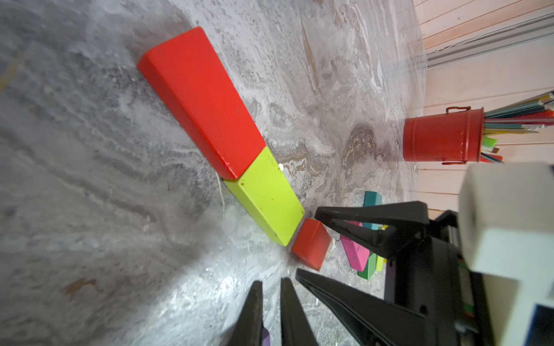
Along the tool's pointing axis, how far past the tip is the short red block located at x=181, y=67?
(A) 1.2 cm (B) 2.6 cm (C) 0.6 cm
B

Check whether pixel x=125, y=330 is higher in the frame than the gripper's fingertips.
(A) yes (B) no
B

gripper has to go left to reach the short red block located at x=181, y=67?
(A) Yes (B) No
A

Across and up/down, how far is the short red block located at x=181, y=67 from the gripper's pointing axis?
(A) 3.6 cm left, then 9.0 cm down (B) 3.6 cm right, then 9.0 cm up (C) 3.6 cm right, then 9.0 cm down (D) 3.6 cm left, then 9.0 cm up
D

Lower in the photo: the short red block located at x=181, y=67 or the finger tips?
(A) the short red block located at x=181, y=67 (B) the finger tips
B

